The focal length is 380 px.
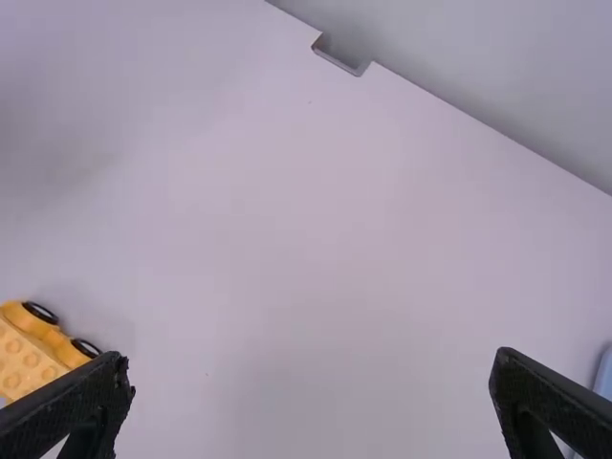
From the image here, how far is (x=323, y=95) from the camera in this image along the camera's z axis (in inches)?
15.59

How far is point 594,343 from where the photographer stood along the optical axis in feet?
1.117

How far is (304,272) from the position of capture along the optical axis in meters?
0.331

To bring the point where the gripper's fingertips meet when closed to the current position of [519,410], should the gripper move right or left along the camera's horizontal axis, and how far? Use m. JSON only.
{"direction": "right", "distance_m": 0.046}

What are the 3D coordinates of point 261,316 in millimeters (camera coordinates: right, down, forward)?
(-38, 69, 315)

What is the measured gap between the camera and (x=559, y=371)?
12.93 inches

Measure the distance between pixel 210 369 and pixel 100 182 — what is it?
0.636 feet

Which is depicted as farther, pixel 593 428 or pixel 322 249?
pixel 322 249

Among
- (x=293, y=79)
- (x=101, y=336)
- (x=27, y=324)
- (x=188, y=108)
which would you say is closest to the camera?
(x=27, y=324)

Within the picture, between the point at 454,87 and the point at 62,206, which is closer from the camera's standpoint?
the point at 62,206

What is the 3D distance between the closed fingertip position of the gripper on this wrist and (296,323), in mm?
225

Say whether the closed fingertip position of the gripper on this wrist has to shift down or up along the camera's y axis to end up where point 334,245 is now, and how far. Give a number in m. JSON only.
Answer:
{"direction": "up", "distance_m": 0.025}

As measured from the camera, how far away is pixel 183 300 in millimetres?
311

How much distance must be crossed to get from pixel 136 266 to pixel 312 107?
0.230 metres

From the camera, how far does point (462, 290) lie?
1.125 feet

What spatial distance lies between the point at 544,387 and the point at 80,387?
3.67 inches

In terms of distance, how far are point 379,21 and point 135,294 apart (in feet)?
1.205

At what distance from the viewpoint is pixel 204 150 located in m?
0.359

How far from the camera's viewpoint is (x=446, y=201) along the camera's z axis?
371mm

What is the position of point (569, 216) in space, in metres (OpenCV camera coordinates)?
(0.270, -0.018, 0.382)

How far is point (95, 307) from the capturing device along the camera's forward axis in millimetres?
302

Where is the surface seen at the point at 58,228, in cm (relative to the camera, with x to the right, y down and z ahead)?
(-21.3, -0.5, 31.9)

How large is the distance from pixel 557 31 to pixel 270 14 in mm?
289

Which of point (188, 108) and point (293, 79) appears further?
point (293, 79)

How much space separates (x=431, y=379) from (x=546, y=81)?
30.1cm

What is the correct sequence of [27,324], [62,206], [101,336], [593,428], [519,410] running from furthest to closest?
[62,206], [101,336], [27,324], [519,410], [593,428]

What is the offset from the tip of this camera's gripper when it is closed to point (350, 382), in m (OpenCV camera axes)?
(0.035, 0.086, 0.211)
